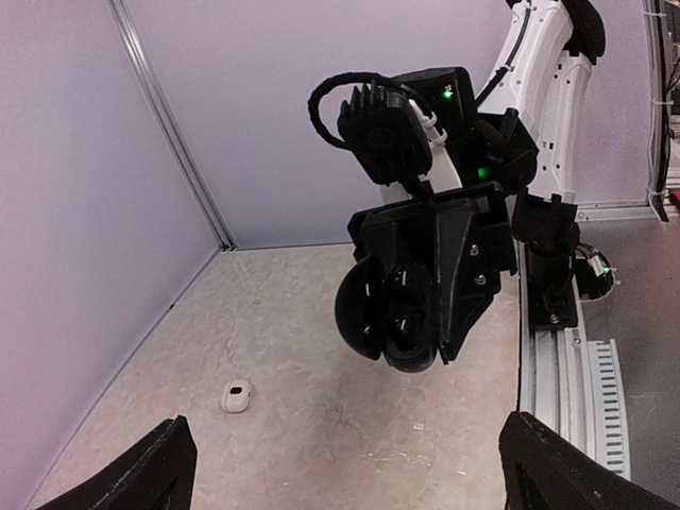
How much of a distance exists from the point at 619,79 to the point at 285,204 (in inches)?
29.50

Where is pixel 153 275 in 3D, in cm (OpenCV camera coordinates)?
(-43.0, 4.5, 78.8)

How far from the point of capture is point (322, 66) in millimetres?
639

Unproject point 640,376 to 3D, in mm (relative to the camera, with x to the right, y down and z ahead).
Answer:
(353, 143, 329)

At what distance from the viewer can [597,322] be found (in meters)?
0.415

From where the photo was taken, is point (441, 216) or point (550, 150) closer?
point (441, 216)

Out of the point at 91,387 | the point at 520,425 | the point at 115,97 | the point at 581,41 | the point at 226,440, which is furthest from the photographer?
the point at 115,97

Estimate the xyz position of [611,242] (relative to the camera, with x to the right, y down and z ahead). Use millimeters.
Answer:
(452, -22, 516)

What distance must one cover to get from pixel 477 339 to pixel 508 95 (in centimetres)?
31.3

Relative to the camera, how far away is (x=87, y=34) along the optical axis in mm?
591

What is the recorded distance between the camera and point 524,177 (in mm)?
298

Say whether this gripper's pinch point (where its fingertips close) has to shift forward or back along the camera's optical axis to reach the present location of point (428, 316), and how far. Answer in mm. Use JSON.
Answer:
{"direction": "forward", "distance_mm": 58}

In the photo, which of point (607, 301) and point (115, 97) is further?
point (115, 97)

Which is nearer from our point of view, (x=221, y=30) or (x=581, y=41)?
(x=581, y=41)

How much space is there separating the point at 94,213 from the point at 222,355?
1.313 feet

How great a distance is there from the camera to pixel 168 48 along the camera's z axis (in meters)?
0.702

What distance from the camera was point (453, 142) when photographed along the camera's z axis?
266 millimetres

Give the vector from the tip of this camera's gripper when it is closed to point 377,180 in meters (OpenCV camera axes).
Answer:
(0.018, -0.091, 0.103)

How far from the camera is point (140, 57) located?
0.717m

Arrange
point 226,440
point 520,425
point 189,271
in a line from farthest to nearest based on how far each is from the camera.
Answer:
1. point 189,271
2. point 226,440
3. point 520,425

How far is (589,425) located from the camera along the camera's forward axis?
0.315 metres

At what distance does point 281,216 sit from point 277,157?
0.156 metres

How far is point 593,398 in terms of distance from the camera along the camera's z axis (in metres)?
0.338

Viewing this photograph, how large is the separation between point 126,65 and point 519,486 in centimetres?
97.0

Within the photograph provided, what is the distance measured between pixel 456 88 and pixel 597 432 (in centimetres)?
36.9

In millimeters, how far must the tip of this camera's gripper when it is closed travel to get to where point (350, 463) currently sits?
344

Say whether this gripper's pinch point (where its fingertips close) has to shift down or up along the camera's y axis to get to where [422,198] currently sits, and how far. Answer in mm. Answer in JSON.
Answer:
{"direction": "up", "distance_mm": 85}
